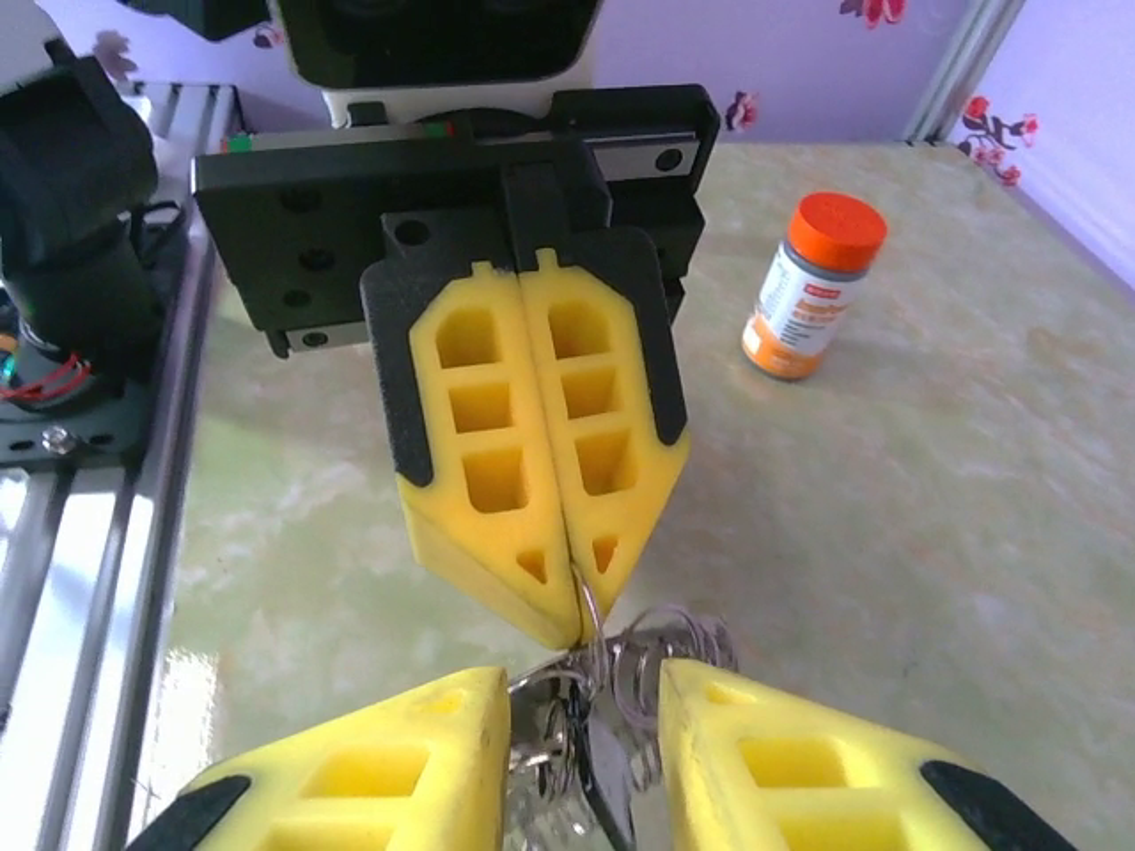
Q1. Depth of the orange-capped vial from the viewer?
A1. 37.5 cm

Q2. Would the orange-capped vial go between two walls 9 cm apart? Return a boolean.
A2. true

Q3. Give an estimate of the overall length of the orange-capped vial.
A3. 11.5 cm

